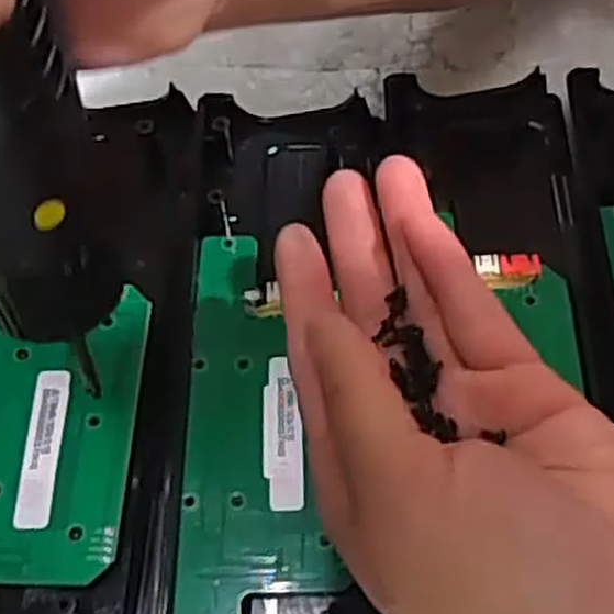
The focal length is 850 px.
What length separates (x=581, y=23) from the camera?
0.351 metres

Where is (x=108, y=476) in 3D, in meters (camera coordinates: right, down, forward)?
(-0.059, 0.051, 0.261)

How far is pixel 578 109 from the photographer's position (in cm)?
31.6

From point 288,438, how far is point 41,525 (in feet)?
0.249

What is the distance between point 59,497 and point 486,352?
5.29 inches

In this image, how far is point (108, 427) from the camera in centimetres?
26.7

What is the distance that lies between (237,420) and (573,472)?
113 millimetres

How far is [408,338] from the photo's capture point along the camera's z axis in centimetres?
22.3

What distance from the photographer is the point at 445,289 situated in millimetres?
221

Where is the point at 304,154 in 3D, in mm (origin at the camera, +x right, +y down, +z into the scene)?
(0, -57, 322)

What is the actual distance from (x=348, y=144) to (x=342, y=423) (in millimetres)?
163

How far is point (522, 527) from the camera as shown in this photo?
16.2cm

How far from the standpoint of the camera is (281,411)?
0.876 ft

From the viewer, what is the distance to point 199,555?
24.8 centimetres

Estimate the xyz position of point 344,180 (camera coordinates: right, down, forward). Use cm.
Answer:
(1.1, -3.6, 24.1)

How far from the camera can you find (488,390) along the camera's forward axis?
207 mm

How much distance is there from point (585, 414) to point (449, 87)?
0.572ft
